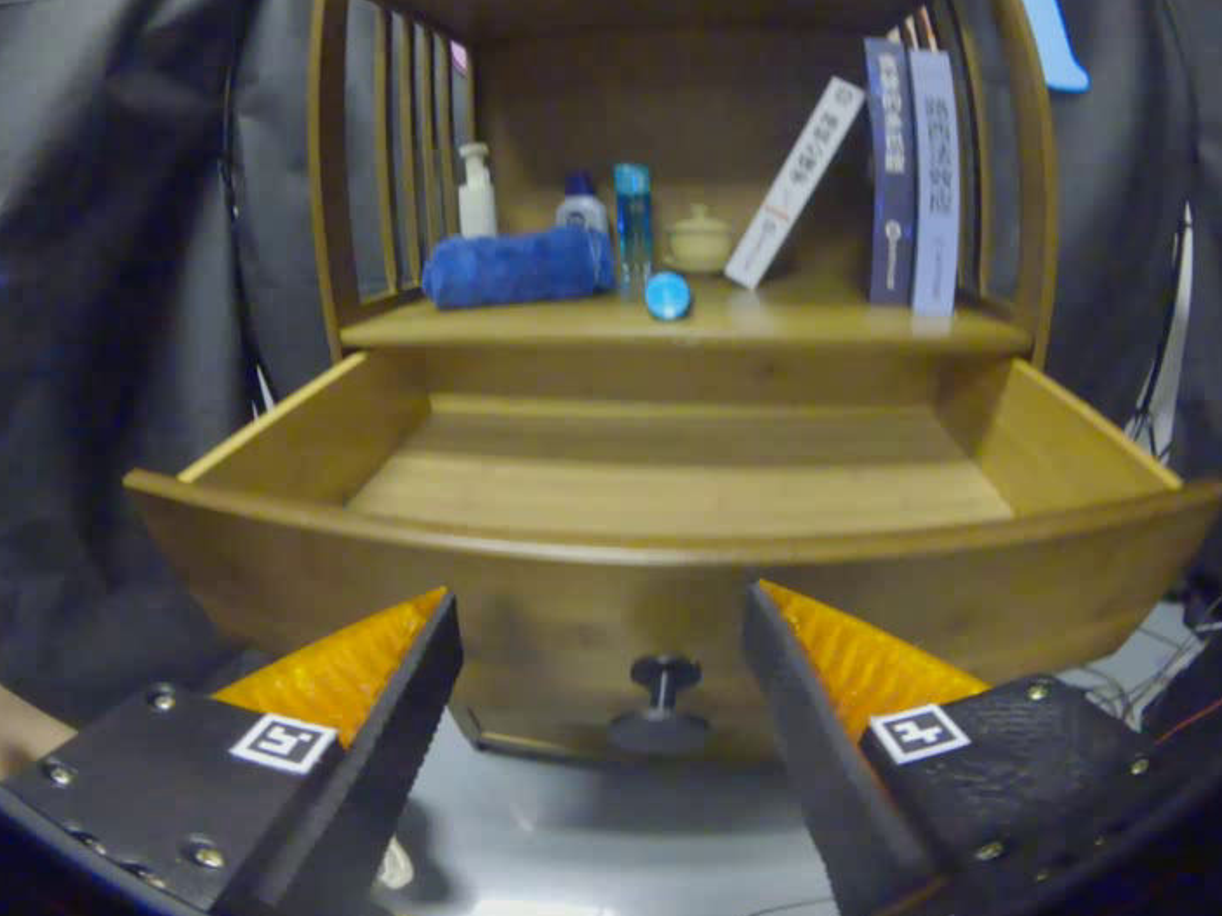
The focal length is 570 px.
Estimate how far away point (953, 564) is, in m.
0.156
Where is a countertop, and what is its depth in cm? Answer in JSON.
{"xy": [802, 324], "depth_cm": 38.8}
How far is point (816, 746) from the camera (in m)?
0.075
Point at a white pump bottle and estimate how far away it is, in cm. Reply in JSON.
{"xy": [477, 193], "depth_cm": 60.7}
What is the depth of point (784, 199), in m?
0.484
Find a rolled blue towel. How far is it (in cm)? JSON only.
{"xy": [513, 266], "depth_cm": 47.0}
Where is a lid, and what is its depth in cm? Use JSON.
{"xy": [699, 238], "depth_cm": 57.2}
